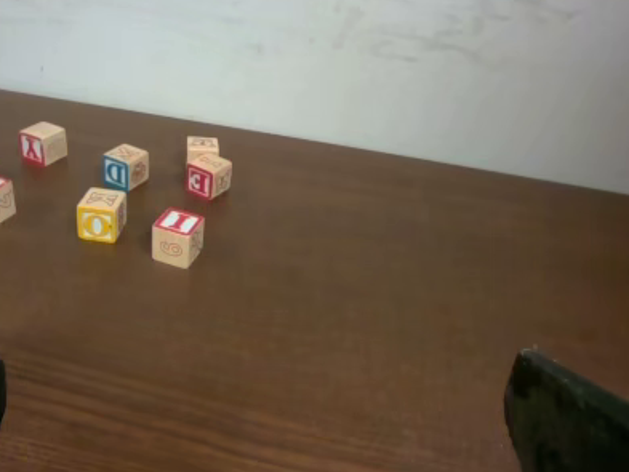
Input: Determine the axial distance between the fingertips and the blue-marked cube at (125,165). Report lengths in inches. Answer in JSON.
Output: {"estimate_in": 14.0}
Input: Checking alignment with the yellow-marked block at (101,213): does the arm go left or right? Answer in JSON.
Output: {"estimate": "left"}
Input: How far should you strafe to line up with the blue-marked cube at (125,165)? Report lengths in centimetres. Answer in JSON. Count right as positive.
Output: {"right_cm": -11.6}
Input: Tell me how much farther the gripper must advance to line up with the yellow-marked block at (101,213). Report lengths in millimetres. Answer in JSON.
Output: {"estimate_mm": 278}
